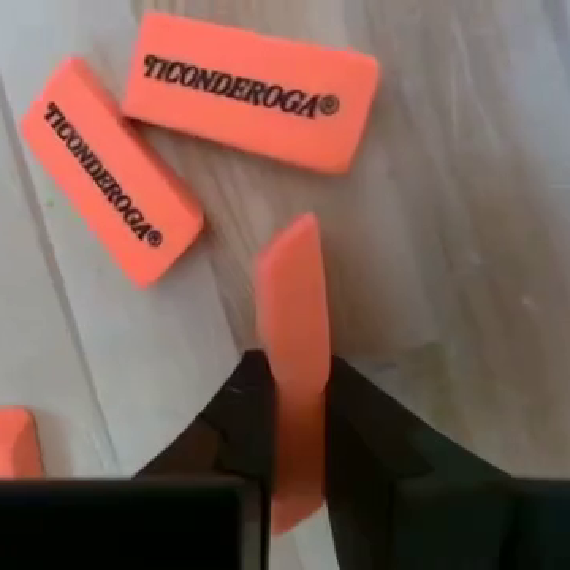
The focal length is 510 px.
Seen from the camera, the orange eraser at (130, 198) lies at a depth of 0.115 metres.
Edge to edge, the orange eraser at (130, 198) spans 0.022 metres.
